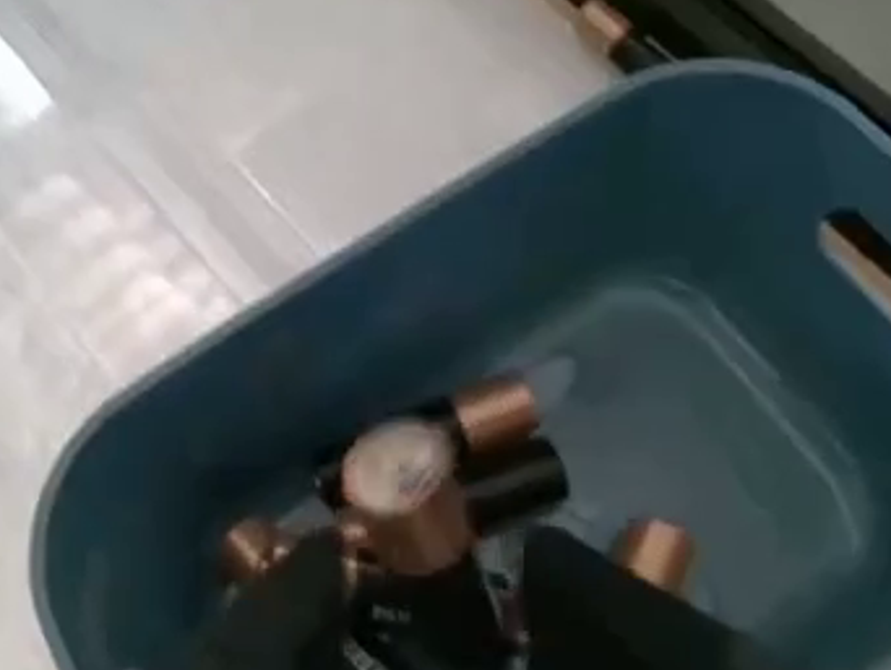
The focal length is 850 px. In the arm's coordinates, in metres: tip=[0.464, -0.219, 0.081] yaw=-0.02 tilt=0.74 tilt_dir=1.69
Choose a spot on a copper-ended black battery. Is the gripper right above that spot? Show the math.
Copper-ended black battery: pixel (410, 488)
Spot straight below the gripper: (442, 636)
Gap right in the picture ≈ -0.004 m
Gap up in the picture ≈ 0.024 m
Picture right, in the arm's axes = (cos(yaw), sin(yaw)) = (cos(-0.02), sin(-0.02)) = (1.000, -0.020)
Picture up, in the arm's axes = (-sin(yaw), cos(yaw)) = (0.020, 1.000)
Move = gap right × picture right + gap up × picture up = -0.004 × (1.000, -0.020) + 0.024 × (0.020, 1.000) = (-0.004, 0.024) m
New position = tip + move = (0.464, -0.219) + (-0.004, 0.024) = (0.460, -0.195) m
Length of the move = √((-0.004)² + 0.024²) = 0.024 m
Lined up (within 0.02 m)? 0.024 ≥ 0.02, so no
